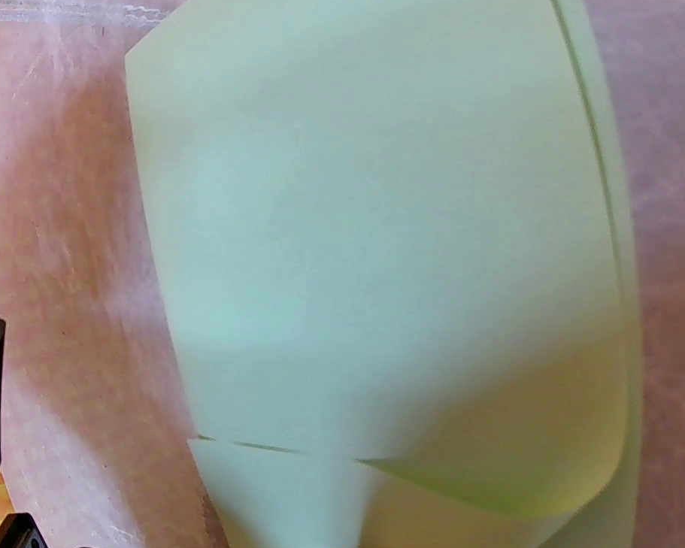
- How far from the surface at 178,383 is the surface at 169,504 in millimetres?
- approx. 52 mm
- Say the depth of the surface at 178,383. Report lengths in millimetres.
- approx. 127 mm
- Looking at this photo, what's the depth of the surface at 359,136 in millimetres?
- approx. 79 mm
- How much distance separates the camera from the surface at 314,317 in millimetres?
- approx. 90 mm
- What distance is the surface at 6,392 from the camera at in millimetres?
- approx. 323 mm
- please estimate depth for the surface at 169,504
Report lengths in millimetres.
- approx. 146 mm
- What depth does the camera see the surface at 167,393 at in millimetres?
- approx. 132 mm
